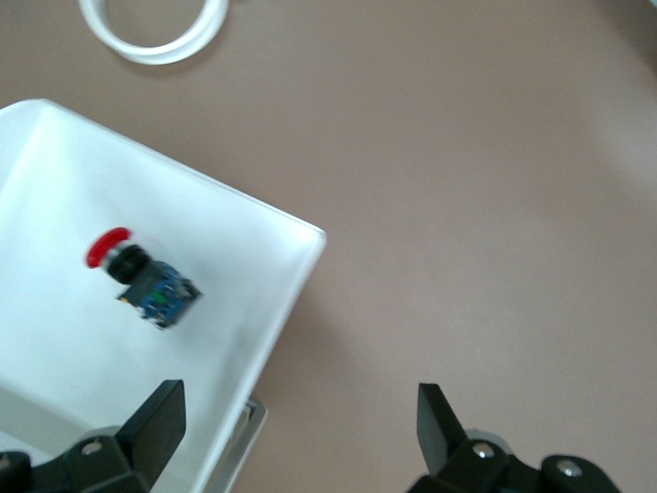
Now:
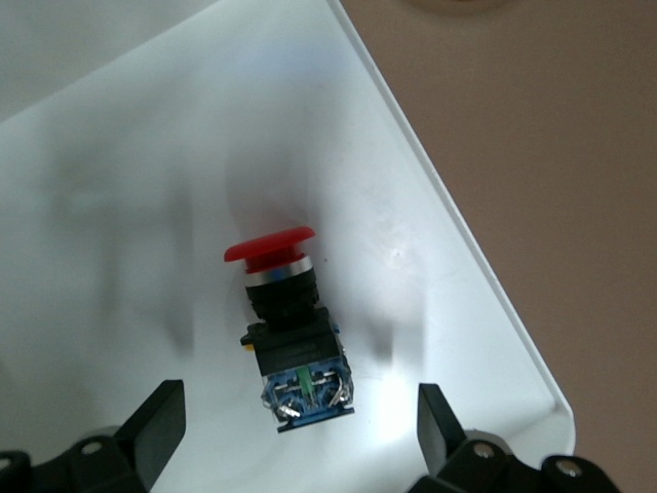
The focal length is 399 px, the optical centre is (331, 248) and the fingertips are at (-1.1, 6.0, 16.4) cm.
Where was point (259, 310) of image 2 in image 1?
[116, 278]
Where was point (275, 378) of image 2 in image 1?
[143, 305]
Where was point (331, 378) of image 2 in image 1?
[171, 288]
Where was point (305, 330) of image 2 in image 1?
[142, 273]
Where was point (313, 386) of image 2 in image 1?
[164, 297]
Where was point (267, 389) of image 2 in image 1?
[143, 313]
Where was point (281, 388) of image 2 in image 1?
[149, 308]
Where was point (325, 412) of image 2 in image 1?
[178, 306]
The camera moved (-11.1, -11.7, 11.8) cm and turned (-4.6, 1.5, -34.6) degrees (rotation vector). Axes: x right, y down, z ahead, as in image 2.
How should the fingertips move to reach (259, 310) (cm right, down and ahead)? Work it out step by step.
Match in image 1: (116, 278)
Lens distortion: small
Without the rotation = (116, 278) rotated by (4.6, -1.5, 34.6) degrees = (132, 115)
Disparity in y = 115 − 310 = -195 px
Pixels from centre = 115 − 248 = -133 px
Depth = (focal length × move down − pixels from centre × move ahead) / disparity = (399 × (-11.7) − (-133) × 11.8) / (-195) = (-4668.3 − (-1569.4)) / (-195) = -3098.9 / (-195) = 15.9 cm
Right of the camera = (x − centre x) × depth / focal length = (259 − 331) × 15.9 / 399 = -2.9 cm
Down from the camera = (y − centre y) × depth / focal length = (310 − 248) × 15.9 / 399 = 2.5 cm
From the fingertips = (right, down, depth) − fingertips = (-2.9, 2.5, 15.9) − (-1.1, 6.0, 16.4) = (-1.8, -3.5, -0.5) cm
Between the fingers? no
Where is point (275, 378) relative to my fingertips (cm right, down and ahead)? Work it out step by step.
Match in image 1: (143, 305)
Lens distortion: small
Without the rotation = (143, 305) rotated by (4.6, -1.5, 34.6) degrees = (140, 154)
Disparity in y = 154 − 378 = -224 px
Pixels from centre = 154 − 248 = -94 px
Depth = (focal length × move down − pixels from centre × move ahead) / disparity = (399 × (-11.7) − (-94) × 11.8) / (-224) = (-4668.3 − (-1109.2)) / (-224) = -3559.1 / (-224) = 15.9 cm
Right of the camera = (x − centre x) × depth / focal length = (275 − 331) × 15.9 / 399 = -2.2 cm
Down from the camera = (y − centre y) × depth / focal length = (378 − 248) × 15.9 / 399 = 5.2 cm
From the fingertips = (right, down, depth) − fingertips = (-2.2, 5.2, 15.9) − (-1.1, 6.0, 16.4) = (-1.1, -0.8, -0.5) cm
Between the fingers? yes
